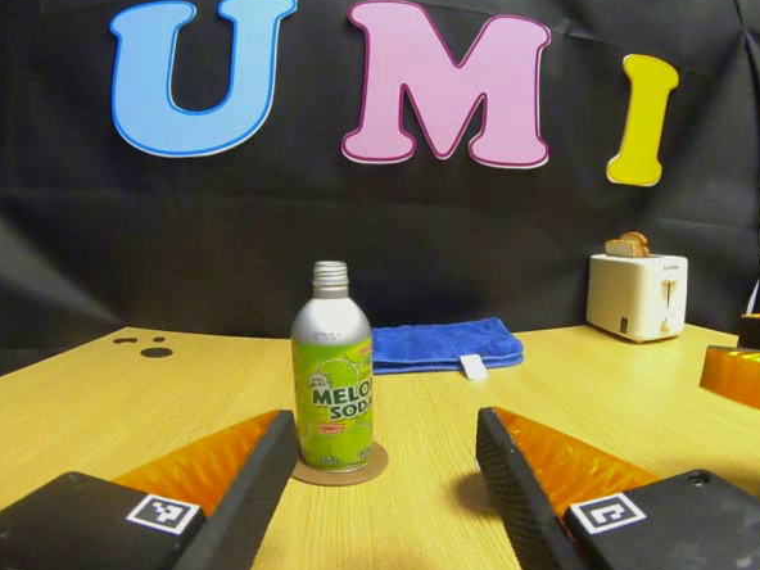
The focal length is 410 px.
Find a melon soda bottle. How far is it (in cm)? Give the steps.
Pixel: (331, 367)
Opposite edges: (293, 367), (372, 365)
Size in pixels = √((372 - 293)² + (367 - 365)²) = 79 px
True size ≈ 5.5 cm
Distance = focal length × true size / size in pixels = 410 × 5.5 / 79 = 28.5 cm
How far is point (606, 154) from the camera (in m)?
0.664
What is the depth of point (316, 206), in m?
0.599
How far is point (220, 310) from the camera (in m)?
0.603
